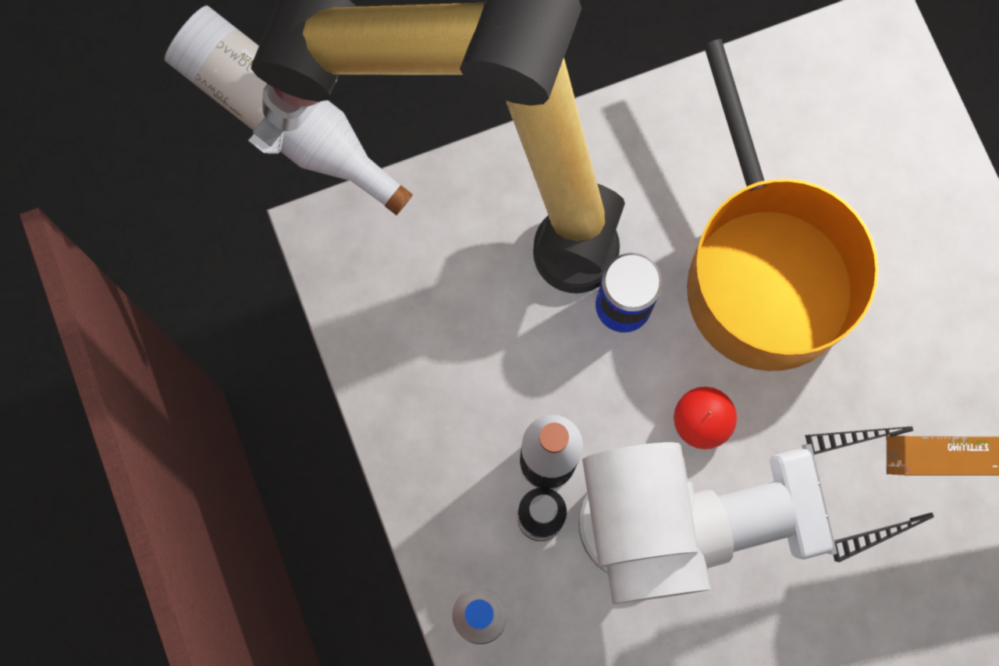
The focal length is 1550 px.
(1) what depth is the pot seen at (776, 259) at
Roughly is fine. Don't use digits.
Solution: One hundred eighty-three centimetres
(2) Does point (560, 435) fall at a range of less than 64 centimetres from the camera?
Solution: No
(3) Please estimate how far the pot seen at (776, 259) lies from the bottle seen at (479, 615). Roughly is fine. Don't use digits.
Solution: Fifty-six centimetres
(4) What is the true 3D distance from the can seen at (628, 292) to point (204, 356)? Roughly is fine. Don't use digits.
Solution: One hundred twenty-one centimetres
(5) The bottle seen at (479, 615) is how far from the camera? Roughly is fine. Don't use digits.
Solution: One hundred sixty centimetres
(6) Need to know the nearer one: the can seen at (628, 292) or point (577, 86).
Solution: The can seen at (628, 292)
